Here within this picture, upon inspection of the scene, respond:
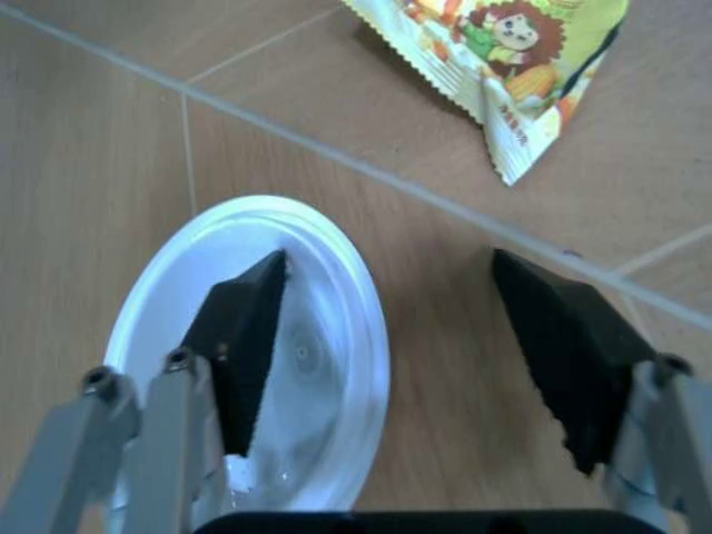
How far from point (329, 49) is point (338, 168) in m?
0.051

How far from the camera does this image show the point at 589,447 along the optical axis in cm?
9.0

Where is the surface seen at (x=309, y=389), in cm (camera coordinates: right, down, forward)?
(-1.6, 3.3, 13.2)

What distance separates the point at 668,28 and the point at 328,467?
0.612 ft

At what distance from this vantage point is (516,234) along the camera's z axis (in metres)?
0.134

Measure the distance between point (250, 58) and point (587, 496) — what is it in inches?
7.56

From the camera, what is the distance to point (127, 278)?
155mm

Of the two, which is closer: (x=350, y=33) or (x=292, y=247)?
(x=292, y=247)

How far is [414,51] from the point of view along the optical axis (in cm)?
15.0

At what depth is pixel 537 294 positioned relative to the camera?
0.110m

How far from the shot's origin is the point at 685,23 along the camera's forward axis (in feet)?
0.481

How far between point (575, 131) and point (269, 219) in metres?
0.123

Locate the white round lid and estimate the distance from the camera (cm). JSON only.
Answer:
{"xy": [328, 368], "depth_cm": 13.2}

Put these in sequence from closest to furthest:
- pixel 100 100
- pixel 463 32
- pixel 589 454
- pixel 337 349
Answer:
1. pixel 589 454
2. pixel 337 349
3. pixel 463 32
4. pixel 100 100

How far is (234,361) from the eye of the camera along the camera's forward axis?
0.293 ft

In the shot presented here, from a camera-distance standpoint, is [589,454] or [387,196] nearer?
[589,454]

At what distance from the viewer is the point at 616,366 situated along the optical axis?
84mm

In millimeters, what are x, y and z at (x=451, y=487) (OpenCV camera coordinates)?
(32, 53, 115)
